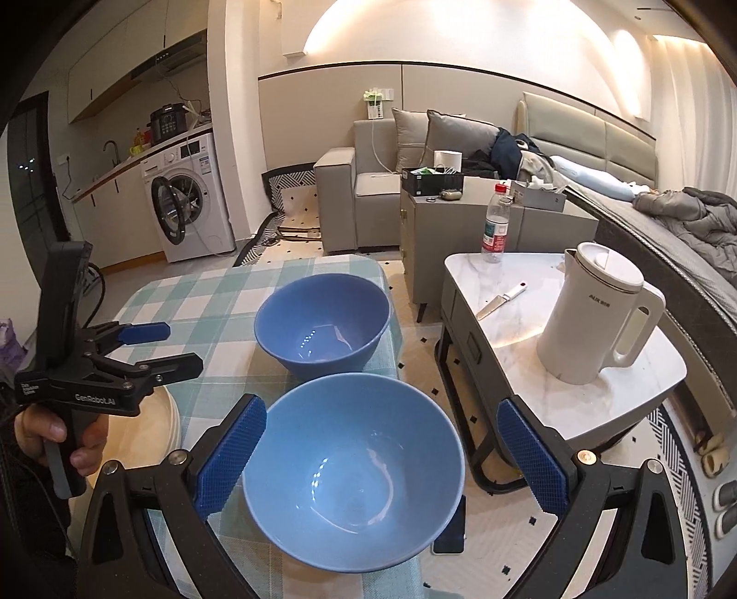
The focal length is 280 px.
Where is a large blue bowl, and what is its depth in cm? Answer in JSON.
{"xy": [323, 325], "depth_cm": 40.0}
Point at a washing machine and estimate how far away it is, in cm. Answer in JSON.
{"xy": [185, 196], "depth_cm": 124.0}
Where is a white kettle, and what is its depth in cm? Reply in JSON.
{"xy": [605, 296], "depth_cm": 32.1}
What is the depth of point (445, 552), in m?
0.48
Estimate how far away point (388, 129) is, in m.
1.57
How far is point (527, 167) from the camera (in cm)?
121.9
